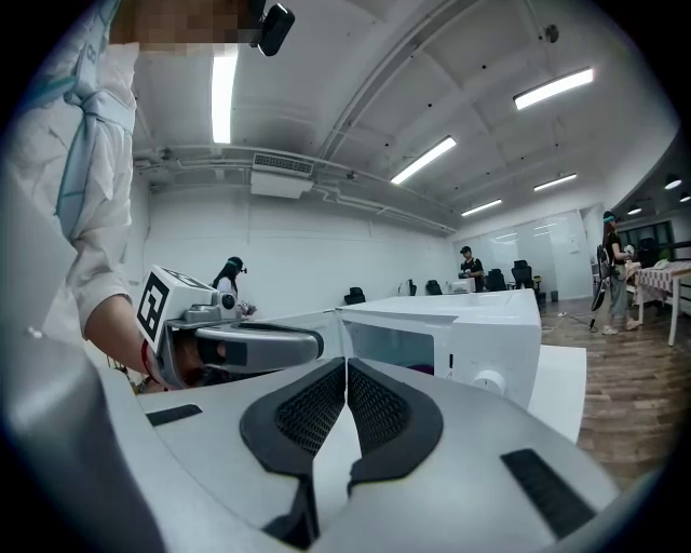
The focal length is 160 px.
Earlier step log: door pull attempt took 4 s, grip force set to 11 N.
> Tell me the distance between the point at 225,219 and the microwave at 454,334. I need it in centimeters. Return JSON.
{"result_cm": 319}
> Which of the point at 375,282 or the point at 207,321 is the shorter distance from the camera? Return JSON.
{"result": "point at 207,321"}
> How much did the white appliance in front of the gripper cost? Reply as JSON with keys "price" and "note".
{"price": null, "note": "can't tell the price from a photo"}
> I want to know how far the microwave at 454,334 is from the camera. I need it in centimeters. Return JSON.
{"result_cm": 16}
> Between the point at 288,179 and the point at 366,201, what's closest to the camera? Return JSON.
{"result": "point at 288,179"}
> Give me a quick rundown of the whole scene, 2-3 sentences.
It's a fisheye view of a bright room with white walls, strip lights on the ceiling and a wood-look floor. A gripper with black textured jaws fills the foreground, with a white appliance just beyond it and a person in a white top on the left. A few other people are standing further back in the room.
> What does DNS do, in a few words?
Translates domain names to IP addresses
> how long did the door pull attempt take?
4 s
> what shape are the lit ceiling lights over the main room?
They're long, thin rectangular bars.
